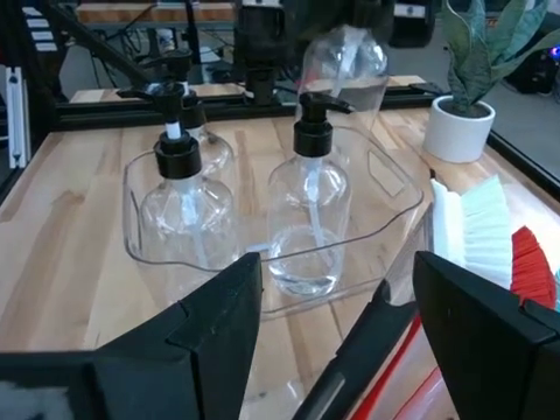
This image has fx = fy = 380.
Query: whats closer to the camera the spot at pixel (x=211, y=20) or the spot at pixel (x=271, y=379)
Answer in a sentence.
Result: That's the spot at pixel (x=271, y=379).
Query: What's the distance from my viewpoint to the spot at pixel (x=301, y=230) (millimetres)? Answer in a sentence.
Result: I'd estimate 320 millimetres.
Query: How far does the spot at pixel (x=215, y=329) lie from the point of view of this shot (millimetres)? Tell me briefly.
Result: Depth: 69 millimetres.
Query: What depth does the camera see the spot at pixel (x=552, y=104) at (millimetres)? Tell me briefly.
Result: Maybe 3106 millimetres.
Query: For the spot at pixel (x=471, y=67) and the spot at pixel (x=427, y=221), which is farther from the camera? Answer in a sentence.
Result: The spot at pixel (x=471, y=67) is more distant.
